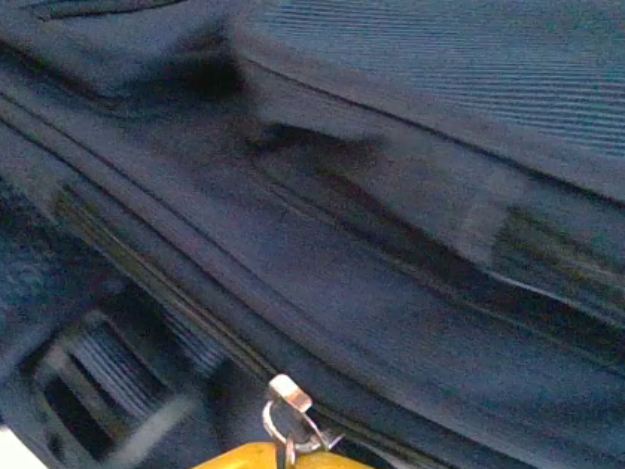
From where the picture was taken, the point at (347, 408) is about 8.4 centimetres away.
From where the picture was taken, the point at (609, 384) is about 8.4 centimetres away.
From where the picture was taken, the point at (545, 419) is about 8.2 centimetres away.
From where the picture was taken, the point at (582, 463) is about 7.8 centimetres away.
